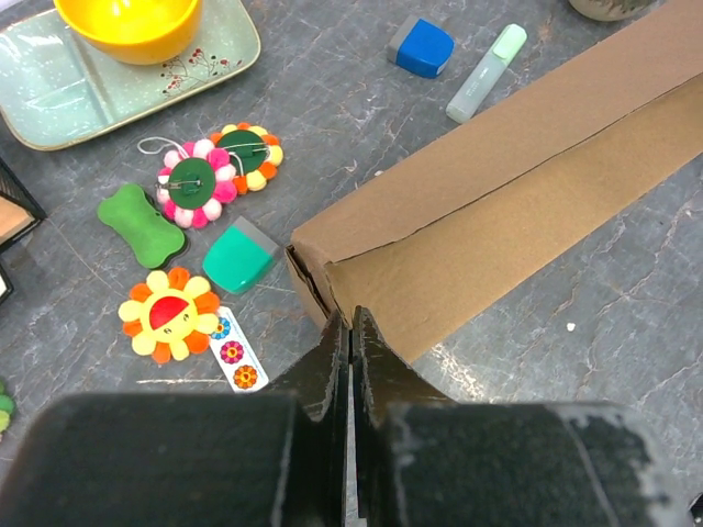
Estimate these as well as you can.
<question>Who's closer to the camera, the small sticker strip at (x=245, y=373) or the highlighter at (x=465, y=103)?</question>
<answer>the small sticker strip</answer>
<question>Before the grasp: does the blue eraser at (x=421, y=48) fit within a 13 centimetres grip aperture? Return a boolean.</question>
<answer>true</answer>
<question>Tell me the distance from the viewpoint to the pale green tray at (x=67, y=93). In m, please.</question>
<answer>roughly 0.369 metres</answer>
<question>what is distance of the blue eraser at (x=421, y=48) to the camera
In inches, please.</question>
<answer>roughly 15.2 inches</answer>
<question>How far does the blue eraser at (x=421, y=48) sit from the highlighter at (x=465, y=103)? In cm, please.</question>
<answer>roughly 6.4 centimetres</answer>
